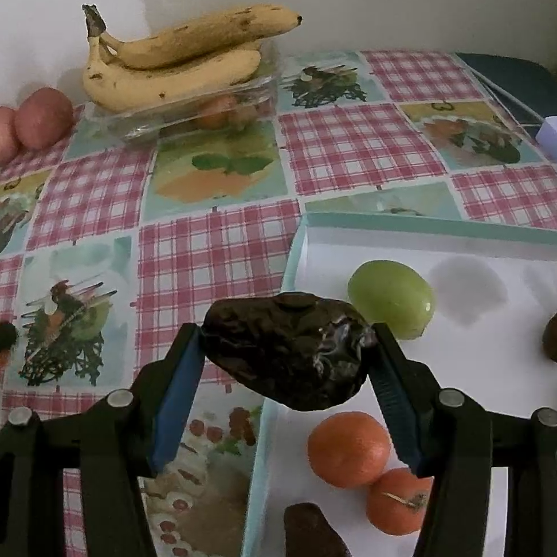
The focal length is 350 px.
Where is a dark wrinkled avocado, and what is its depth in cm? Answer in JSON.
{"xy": [294, 347], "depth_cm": 9.5}
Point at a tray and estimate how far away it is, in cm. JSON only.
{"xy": [501, 272], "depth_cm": 20.9}
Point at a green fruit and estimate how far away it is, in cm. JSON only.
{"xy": [389, 293], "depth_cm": 17.4}
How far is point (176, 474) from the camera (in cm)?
15.9
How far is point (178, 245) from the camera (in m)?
0.246
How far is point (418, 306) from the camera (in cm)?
17.0
